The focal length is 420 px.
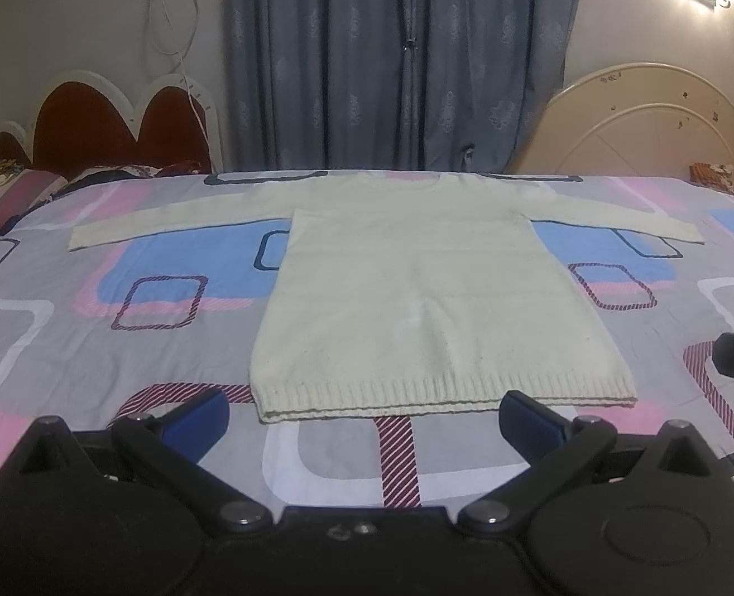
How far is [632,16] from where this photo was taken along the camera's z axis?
48.53 inches

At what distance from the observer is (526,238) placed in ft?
1.952

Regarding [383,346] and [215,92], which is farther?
[215,92]

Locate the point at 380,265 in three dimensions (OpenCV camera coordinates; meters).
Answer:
(0.018, -0.043, 0.541)

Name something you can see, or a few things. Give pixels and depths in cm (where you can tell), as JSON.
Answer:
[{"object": "cream headboard", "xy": [650, 129], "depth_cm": 151.3}, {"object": "white cable", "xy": [181, 56]}, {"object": "cream knitted sweater", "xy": [421, 301], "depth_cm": 47.4}, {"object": "patterned bedsheet", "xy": [42, 318], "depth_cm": 41.3}, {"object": "red heart-shaped headboard", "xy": [114, 123], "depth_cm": 141.8}]

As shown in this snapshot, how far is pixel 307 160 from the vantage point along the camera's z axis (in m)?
1.564

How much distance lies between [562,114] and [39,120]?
2331 mm

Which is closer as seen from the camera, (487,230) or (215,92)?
(487,230)

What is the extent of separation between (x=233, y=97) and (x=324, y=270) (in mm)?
1245

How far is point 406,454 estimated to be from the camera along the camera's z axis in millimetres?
320

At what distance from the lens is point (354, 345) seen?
0.420 meters

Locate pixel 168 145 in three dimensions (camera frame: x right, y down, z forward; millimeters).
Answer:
(-810, -627, 1496)

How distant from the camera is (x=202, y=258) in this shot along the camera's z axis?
0.557 metres

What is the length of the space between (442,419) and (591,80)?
1735 mm

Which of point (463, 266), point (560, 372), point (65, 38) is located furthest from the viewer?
point (65, 38)

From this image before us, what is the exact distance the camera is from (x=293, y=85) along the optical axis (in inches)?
55.21

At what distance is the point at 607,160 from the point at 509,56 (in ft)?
2.260

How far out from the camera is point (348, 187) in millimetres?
752
